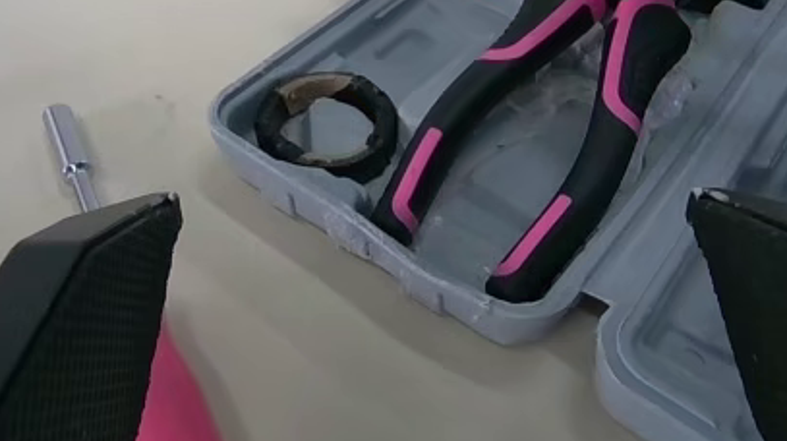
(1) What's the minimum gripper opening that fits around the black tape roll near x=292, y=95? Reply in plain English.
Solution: It's about 4.5 cm across.
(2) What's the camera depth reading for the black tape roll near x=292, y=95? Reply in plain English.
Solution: Looks like 24.7 cm.
